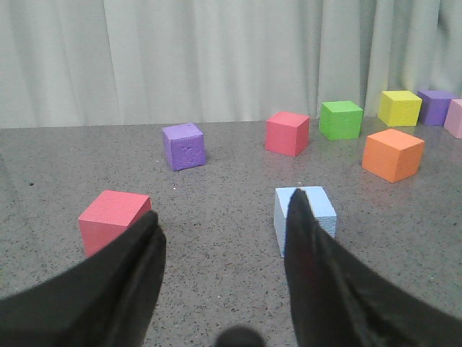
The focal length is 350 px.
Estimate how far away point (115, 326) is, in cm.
7.7
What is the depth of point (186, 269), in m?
0.410
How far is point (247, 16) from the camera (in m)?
0.715
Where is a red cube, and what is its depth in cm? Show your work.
Pixel: (112, 217)
Opposite edges: (82, 237), (135, 193)
Size in the image = √((135 - 82)² + (237 - 193)²) = 69 px
Actual size ≈ 7.7 cm
Depth = focal length × actual size / size in the image = 350 × 7.7 / 69 = 39.1 cm
